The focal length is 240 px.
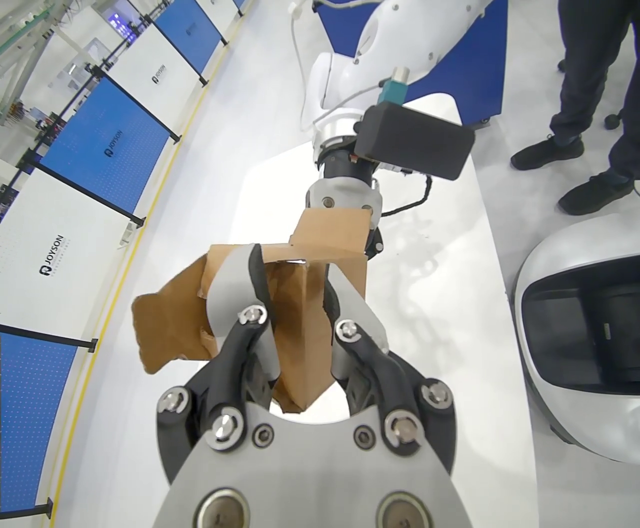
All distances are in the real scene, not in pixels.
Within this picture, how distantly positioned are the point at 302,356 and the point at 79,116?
3.522m

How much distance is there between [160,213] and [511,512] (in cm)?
312.7

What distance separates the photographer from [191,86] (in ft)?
11.159

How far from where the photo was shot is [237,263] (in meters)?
0.113

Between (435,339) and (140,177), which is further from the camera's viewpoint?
(140,177)

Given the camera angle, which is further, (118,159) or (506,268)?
(118,159)

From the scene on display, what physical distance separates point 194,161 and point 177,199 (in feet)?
1.649

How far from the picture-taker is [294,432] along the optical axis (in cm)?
6.3

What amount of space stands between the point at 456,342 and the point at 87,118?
3590mm

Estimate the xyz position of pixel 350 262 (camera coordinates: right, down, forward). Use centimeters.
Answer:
(2.8, -0.5, 17.0)

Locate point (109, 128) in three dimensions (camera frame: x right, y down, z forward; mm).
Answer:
(-2210, -1549, 2465)

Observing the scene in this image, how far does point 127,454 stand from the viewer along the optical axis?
144.8 centimetres

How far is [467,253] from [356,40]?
965 mm

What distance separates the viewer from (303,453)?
0.059 m

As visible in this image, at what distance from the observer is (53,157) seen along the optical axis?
2.034m

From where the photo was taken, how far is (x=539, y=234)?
2.896ft

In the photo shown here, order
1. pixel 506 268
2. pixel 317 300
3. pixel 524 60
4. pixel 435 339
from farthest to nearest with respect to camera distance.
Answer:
pixel 524 60
pixel 506 268
pixel 435 339
pixel 317 300

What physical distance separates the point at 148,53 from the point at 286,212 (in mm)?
4037

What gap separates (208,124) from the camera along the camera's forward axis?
2.877 metres

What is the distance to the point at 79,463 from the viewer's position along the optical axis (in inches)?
64.52

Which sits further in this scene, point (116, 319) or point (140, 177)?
point (140, 177)

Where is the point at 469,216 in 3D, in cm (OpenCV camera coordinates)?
(26.0, -8.6, 38.4)

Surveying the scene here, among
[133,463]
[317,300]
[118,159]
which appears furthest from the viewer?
[118,159]
